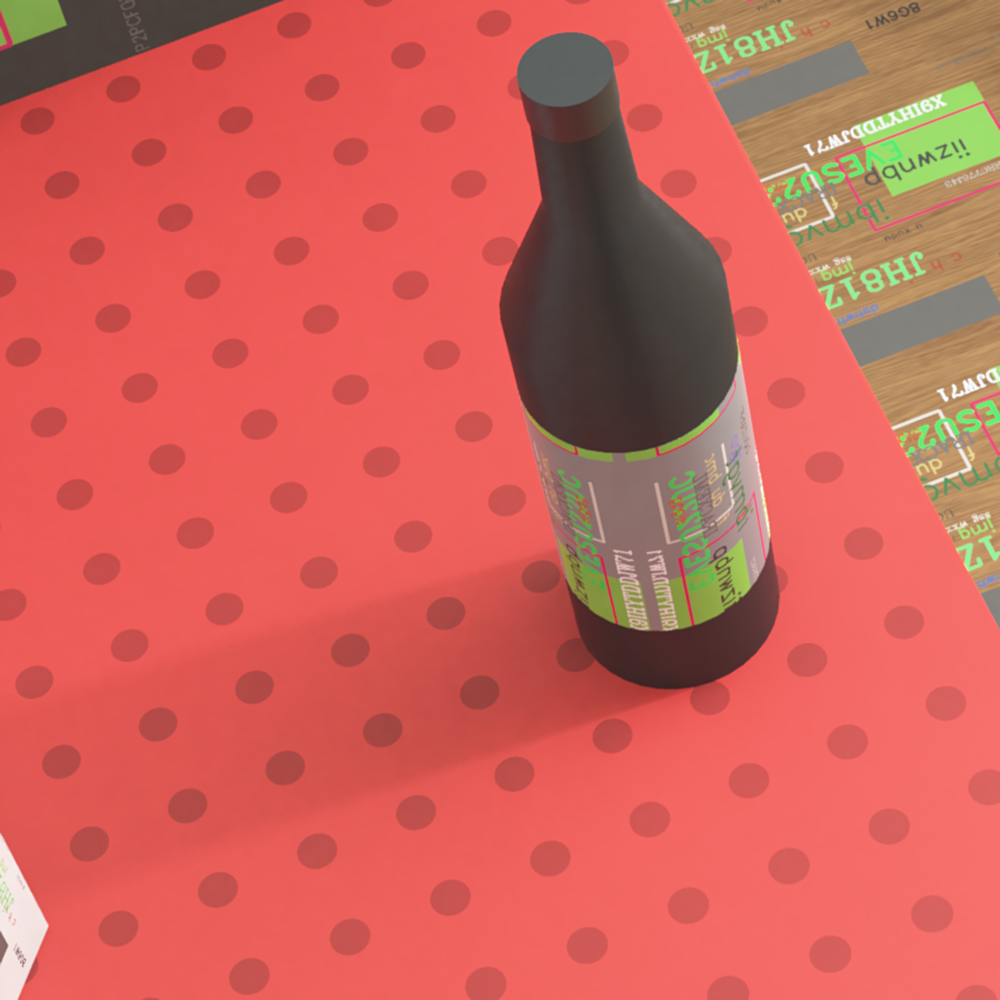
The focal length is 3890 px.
camera-to-bottle distance: 1.3 m
